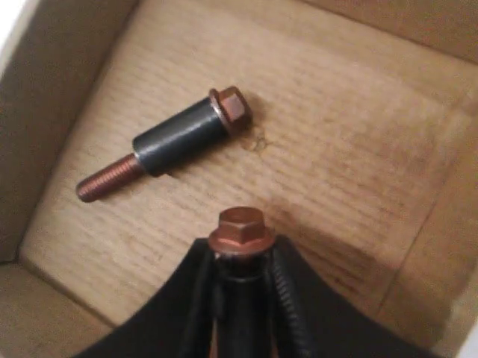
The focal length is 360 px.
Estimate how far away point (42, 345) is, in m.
0.126
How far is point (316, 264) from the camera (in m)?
0.135
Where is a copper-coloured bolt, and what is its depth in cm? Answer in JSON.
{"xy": [243, 235], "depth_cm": 10.6}
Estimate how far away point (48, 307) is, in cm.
14.3
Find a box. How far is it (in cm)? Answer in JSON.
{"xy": [355, 158], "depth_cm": 13.5}
